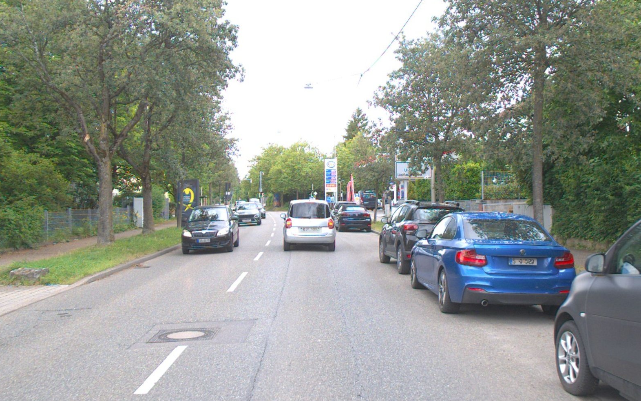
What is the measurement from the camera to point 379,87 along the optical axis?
76.7ft

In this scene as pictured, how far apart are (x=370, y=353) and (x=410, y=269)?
7.71 metres

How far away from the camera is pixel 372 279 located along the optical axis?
13051mm

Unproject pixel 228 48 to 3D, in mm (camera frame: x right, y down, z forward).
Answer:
(-3034, -4739, 21628)

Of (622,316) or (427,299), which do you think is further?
(427,299)

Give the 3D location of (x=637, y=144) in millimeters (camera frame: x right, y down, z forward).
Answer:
(8066, -1347, 16653)

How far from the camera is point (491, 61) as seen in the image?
46.1 feet

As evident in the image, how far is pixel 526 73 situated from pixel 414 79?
36.9ft

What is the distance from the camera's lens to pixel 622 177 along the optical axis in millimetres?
16662

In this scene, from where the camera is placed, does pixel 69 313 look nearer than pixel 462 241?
No

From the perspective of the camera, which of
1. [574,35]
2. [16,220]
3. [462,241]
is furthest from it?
[16,220]

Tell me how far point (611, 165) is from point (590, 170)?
1065 mm

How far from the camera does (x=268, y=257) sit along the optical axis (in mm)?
18605

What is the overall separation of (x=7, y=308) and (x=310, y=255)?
30.1ft

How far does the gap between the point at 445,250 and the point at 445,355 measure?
123 inches

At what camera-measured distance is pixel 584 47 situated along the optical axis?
1352cm

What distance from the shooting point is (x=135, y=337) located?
790 centimetres

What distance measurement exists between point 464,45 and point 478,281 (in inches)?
275

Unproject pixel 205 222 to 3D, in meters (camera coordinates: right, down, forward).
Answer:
(-3.79, 0.70, 21.72)

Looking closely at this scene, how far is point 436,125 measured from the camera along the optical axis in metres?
21.8

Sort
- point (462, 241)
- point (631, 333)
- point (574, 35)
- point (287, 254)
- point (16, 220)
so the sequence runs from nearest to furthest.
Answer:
1. point (631, 333)
2. point (462, 241)
3. point (574, 35)
4. point (287, 254)
5. point (16, 220)

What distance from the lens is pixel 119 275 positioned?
15.4 m

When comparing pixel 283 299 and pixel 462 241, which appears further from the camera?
pixel 283 299
